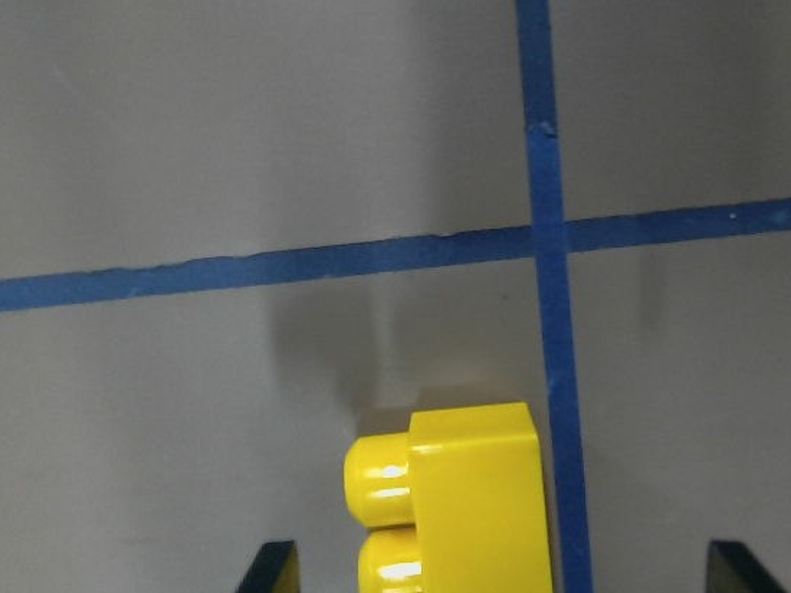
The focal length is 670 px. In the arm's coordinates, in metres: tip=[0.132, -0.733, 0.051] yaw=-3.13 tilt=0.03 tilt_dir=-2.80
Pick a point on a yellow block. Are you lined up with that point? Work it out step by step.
Yellow block: pixel (459, 478)
Spot straight below the gripper: (496, 503)
Offset right in the image ≈ -0.011 m
Offset up in the image ≈ 0.008 m
Image right, in the arm's axes = (cos(yaw), sin(yaw)) = (cos(-3.13), sin(-3.13)) = (-1.000, -0.012)
Image up, in the arm's axes = (-sin(yaw), cos(yaw)) = (0.012, -1.000)
Move = offset right × image right + offset up × image up = -0.011 × (-1.000, -0.012) + 0.008 × (0.012, -1.000) = (0.011, -0.008) m
Target = tip + move = (0.132, -0.733) + (0.011, -0.008) = (0.143, -0.741) m
Length of the move = √(0.011² + (-0.008)²) = 0.014 m
Lined up (within 0.02 m)? 0.014 < 0.02, so yes
